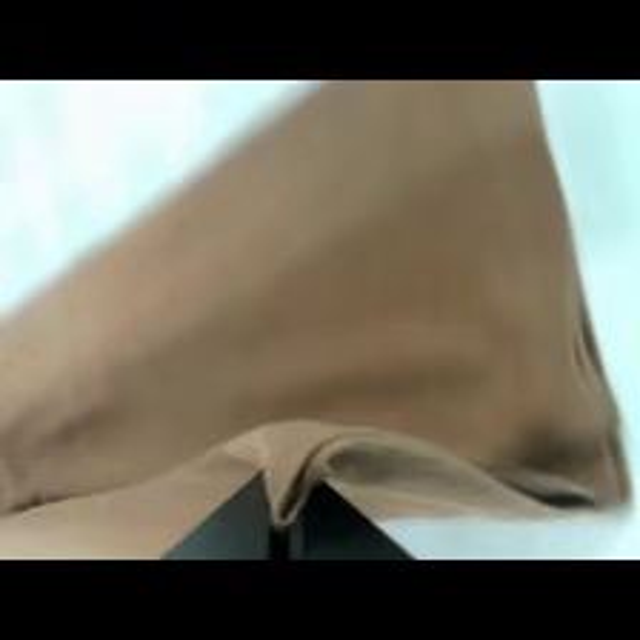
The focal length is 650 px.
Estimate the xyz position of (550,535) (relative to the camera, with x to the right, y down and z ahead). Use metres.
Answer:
(0.101, 0.067, 0.244)

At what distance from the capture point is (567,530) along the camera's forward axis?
0.786 ft

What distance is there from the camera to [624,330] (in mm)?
213

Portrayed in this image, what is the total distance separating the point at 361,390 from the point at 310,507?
0.394ft

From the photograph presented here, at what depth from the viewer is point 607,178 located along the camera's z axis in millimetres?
208

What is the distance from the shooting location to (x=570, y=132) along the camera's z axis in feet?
0.700

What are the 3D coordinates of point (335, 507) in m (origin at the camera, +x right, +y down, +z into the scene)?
(0.014, 0.037, 0.159)

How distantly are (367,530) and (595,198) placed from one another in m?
0.139

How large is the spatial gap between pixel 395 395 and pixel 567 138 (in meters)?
0.112

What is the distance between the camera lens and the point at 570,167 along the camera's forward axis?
21.5cm

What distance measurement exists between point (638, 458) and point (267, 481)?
13.0 centimetres

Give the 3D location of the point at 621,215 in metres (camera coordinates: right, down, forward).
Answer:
(0.108, -0.044, 0.208)

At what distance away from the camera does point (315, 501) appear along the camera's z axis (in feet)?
0.537

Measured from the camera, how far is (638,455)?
0.720 feet

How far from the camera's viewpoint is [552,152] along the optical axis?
21.8cm

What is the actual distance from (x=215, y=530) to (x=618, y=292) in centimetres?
15.3

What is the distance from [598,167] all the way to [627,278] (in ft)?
0.120

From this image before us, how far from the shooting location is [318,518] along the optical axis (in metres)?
0.152
